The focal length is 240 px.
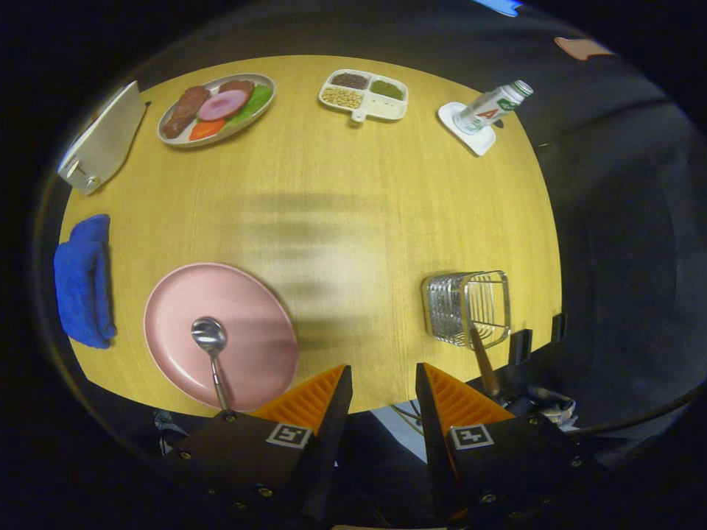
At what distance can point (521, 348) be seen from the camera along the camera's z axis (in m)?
0.368

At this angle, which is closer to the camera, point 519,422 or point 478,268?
point 519,422

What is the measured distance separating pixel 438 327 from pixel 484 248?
194 mm

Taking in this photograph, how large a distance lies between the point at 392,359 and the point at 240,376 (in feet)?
0.687

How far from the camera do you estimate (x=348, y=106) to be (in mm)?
324

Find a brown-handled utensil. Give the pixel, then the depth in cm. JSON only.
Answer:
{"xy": [482, 361], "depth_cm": 20.9}

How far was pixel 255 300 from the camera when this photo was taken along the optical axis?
0.262 meters

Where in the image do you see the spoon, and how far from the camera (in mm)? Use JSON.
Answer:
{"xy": [210, 346], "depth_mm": 240}

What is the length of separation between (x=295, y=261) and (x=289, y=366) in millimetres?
147

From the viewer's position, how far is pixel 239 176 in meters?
0.284

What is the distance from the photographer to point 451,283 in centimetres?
27.5

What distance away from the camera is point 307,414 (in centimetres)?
8.6

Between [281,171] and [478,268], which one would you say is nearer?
[281,171]

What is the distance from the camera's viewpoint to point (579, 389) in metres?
0.608

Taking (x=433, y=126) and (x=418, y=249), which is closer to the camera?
(x=418, y=249)

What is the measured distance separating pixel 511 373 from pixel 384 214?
145.9 centimetres

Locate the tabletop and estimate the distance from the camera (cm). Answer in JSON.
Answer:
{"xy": [326, 213], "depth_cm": 31.1}

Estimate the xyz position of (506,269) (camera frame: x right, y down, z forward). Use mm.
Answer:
(287, 8, 391)

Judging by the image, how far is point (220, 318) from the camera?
254 mm

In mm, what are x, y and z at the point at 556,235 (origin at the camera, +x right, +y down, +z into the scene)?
(525, -97, 467)

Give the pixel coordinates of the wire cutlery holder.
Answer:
(466, 308)

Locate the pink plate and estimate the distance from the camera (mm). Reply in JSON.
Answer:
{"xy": [249, 334], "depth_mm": 261}
